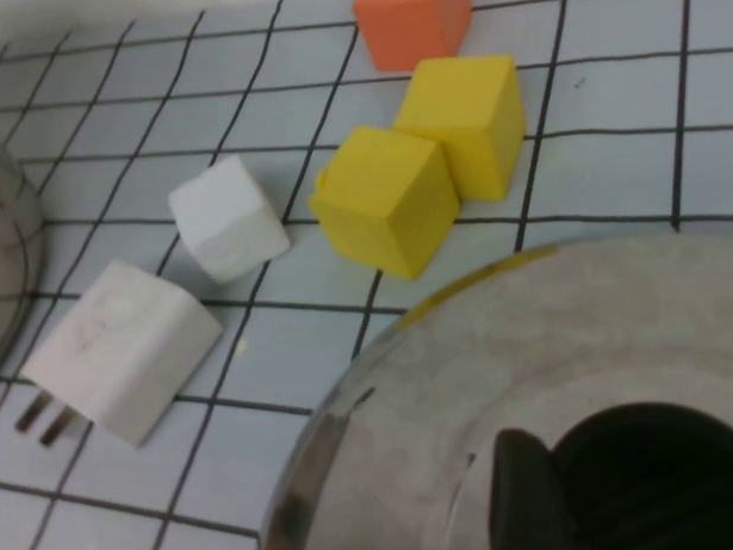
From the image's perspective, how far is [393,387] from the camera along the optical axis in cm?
18.8

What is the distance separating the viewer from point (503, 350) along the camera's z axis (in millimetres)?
186

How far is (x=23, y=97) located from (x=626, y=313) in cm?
35.4

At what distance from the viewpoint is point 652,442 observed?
0.368ft

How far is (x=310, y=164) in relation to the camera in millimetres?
302

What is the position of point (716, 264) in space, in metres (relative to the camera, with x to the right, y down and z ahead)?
(0.087, -0.003, 0.181)

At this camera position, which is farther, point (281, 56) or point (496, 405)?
point (281, 56)

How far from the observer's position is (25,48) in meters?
0.435

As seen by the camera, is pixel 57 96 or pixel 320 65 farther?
pixel 57 96

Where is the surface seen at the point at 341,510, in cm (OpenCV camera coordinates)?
(-0.6, 5.6, 17.3)

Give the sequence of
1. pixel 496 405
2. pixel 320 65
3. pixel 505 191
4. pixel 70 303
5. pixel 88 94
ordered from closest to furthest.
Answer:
pixel 496 405
pixel 505 191
pixel 70 303
pixel 320 65
pixel 88 94

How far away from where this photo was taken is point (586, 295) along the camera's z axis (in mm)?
187

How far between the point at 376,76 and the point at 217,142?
77 millimetres

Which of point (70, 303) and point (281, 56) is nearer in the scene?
point (70, 303)

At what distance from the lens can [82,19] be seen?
423mm

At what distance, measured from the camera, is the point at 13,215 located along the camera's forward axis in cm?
30.5

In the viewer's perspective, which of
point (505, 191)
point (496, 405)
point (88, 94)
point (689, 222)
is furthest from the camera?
point (88, 94)

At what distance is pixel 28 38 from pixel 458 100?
12.54 inches

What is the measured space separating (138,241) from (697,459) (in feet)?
0.815

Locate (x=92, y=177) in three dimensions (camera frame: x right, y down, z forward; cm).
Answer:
(-12.8, -4.6, 34.2)

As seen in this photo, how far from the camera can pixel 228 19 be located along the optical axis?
0.385 m

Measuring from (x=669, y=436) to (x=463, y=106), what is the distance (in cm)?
15.1

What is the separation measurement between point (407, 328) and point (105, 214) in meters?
0.181
